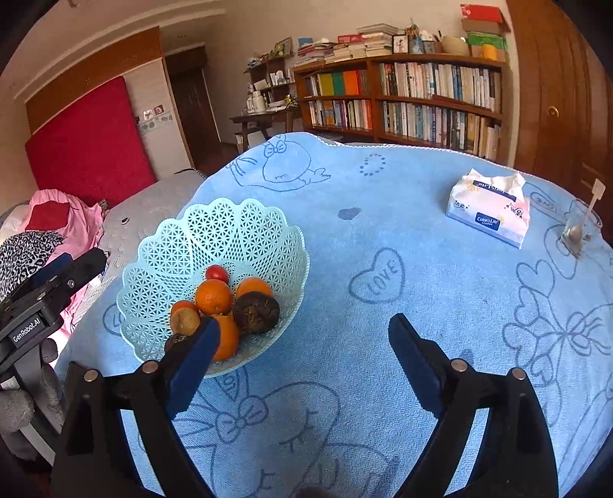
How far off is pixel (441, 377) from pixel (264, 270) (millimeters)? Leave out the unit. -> 229
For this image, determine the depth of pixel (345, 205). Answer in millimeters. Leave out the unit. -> 354
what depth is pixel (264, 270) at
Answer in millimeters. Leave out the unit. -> 270
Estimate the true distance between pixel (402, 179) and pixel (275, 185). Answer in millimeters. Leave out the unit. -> 228
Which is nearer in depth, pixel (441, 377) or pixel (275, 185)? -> pixel (441, 377)
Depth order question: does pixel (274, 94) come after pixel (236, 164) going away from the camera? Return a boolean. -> true
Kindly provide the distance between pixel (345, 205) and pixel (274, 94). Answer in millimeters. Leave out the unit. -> 2358
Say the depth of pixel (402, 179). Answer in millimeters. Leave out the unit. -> 385
